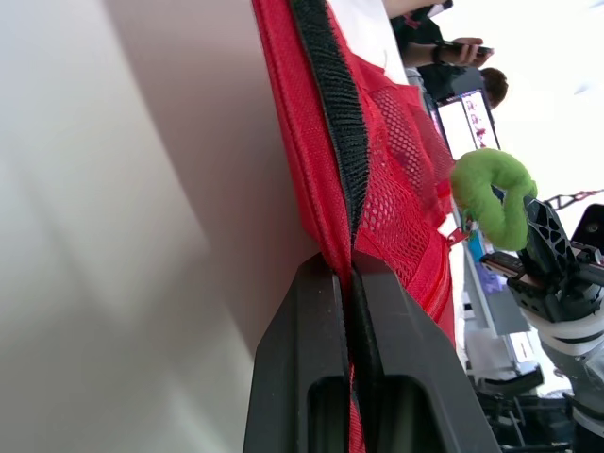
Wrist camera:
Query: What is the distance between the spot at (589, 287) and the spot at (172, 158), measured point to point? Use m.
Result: 0.270
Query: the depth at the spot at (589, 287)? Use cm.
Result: 24.5
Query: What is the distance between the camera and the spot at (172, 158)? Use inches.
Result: 4.2
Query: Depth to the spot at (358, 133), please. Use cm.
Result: 9.6
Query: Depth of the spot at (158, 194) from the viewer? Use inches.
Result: 3.9
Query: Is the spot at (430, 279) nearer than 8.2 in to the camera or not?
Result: Yes.
